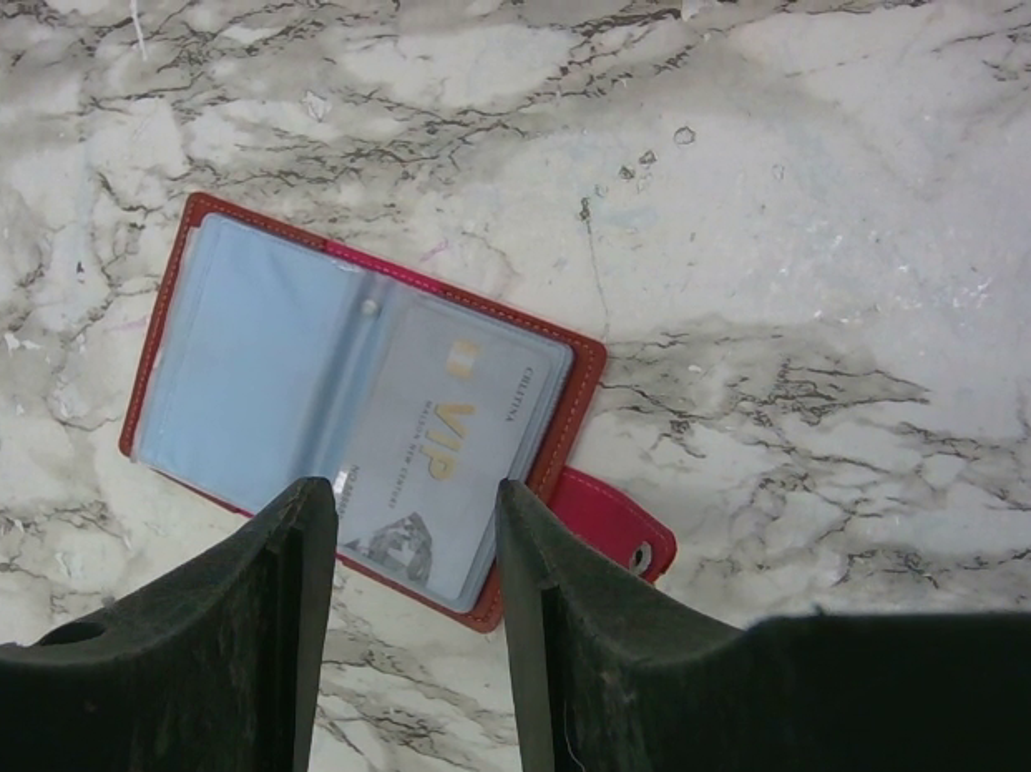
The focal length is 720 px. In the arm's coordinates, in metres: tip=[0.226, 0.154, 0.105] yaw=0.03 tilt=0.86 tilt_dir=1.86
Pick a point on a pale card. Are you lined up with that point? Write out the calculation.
Pale card: at (444, 450)
Where the gripper would land if it went straight down: (498, 448)
Gap right in the picture ≈ -0.018 m
Gap up in the picture ≈ -0.001 m
Picture right, in the arm's axes = (cos(yaw), sin(yaw)) = (cos(0.03), sin(0.03)) = (1.000, 0.030)
Picture up, in the arm's axes = (-sin(yaw), cos(yaw)) = (-0.030, 1.000)
Move = gap right × picture right + gap up × picture up = -0.018 × (1.000, 0.030) + (-0.001) × (-0.030, 1.000) = (-0.018, -0.002) m
Goal = tip + move = (0.226, 0.154) + (-0.018, -0.002) = (0.208, 0.152) m
Distance to move = √((-0.018)² + (-0.002)²) = 0.018 m
Lined up (within 0.02 m)? 0.018 < 0.02, so yes
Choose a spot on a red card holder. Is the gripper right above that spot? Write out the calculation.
Red card holder: at (246, 356)
Where the gripper would land if it went straight down: (498, 448)
Gap right in the picture ≈ -0.089 m
Gap up in the picture ≈ 0.031 m
Picture right, in the arm's axes = (cos(yaw), sin(yaw)) = (cos(0.03), sin(0.03)) = (1.000, 0.030)
Picture up, in the arm's axes = (-sin(yaw), cos(yaw)) = (-0.030, 1.000)
Move = gap right × picture right + gap up × picture up = -0.089 × (1.000, 0.030) + 0.031 × (-0.030, 1.000) = (-0.090, 0.028) m
Goal = tip + move = (0.226, 0.154) + (-0.090, 0.028) = (0.136, 0.182) m
Distance to move = √((-0.090)² + 0.028²) = 0.094 m
Lined up (within 0.02 m)? 0.094 ≥ 0.02, so no
